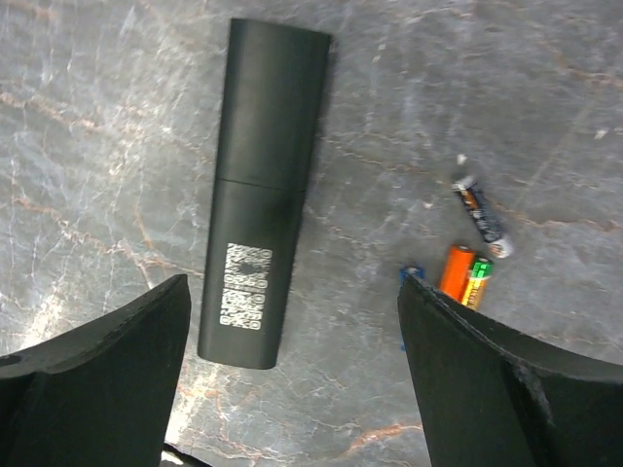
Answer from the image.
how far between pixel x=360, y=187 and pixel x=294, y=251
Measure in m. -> 0.041 m
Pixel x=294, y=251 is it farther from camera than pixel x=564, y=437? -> yes
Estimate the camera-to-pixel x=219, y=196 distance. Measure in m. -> 0.177 m
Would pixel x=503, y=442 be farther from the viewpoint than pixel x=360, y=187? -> no
